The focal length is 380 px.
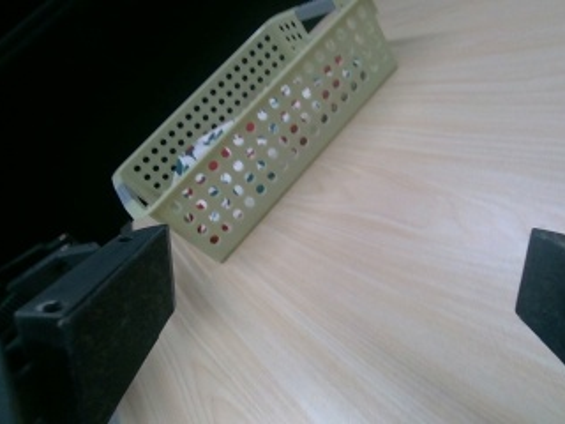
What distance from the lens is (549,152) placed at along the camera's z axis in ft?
0.687

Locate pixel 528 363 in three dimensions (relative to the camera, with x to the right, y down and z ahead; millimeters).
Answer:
(102, 62, 151)

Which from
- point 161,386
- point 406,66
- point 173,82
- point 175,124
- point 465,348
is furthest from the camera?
point 173,82

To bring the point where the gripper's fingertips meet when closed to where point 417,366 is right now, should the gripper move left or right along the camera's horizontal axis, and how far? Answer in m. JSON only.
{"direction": "right", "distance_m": 0.049}

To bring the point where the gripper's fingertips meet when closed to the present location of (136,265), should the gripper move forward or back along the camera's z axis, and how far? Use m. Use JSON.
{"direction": "back", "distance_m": 0.032}

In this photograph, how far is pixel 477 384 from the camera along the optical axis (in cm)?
15.9

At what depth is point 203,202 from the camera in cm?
32.8

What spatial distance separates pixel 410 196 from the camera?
25.8cm

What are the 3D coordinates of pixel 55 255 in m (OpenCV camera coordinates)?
(-0.165, 0.031, 0.288)

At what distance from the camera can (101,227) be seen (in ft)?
3.588

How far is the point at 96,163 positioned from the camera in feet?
3.428

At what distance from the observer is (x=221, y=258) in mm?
349

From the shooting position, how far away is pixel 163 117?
3.621ft

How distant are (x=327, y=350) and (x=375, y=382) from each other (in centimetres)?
3.7

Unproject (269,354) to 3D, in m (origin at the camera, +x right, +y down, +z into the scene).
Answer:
(-0.008, 0.091, 0.246)

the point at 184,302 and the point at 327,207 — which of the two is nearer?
the point at 327,207

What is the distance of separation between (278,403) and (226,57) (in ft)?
3.667

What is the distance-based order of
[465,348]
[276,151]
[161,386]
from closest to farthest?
1. [465,348]
2. [161,386]
3. [276,151]

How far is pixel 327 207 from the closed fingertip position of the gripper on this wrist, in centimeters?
19.9

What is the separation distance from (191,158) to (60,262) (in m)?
0.209

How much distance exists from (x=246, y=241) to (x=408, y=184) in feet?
0.514

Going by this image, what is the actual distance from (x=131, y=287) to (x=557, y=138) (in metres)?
0.240

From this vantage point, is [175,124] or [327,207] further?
[175,124]

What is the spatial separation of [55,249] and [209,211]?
119mm

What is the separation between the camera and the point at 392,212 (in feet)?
0.849

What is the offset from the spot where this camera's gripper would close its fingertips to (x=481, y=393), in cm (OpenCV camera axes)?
(6.8, 6.8, 4.4)

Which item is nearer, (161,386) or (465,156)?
(465,156)
